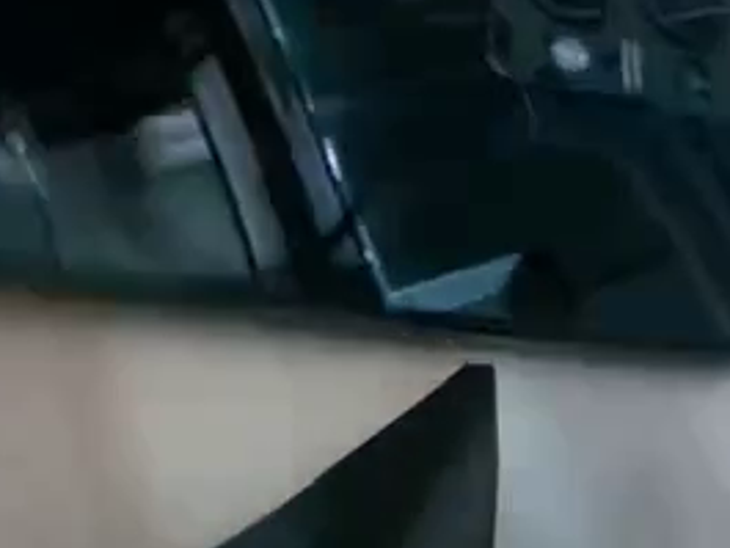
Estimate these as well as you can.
Distance of the spot at (615,546) from camera < 270 mm? Answer: yep
Quick sanity check: the spot at (590,502) more than 62 mm out from the camera? Answer: yep
Compute the norm of the vector from the spot at (712,494) to the spot at (657,114). Answer: 57 mm
Quick one: depth of the spot at (662,480)? Answer: 117 mm
Nearer to camera: the spot at (657,114), or the spot at (384,472)? Answer: the spot at (384,472)
In this picture, how far from the camera is the spot at (607,240)? Answer: 122 mm
Does the gap between the lens and the spot at (712,494) exceed 300 mm? Answer: nope
